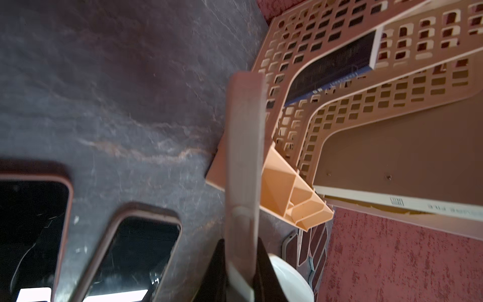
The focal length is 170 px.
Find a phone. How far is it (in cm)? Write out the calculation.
Position in the image: (126, 268)
Edge pixels: (98, 247), (165, 274)
Span in pixels = √((165 − 98)² + (274 − 247)²) = 72 px
True span ≈ 8.1 cm
Distance from the camera = focal length × true span / span in pixels = 170 × 8.1 / 72 = 19.1 cm
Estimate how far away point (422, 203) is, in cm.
20.9
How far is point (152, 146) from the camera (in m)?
0.192
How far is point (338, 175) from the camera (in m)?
0.300
